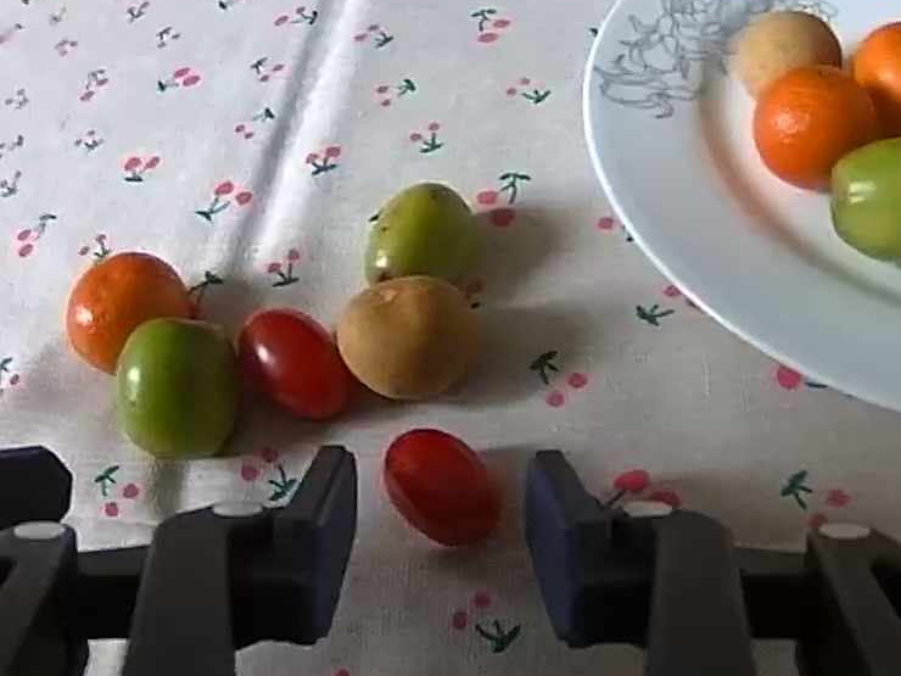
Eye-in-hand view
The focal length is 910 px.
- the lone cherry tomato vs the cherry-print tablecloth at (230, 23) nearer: The lone cherry tomato
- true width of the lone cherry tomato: 3cm
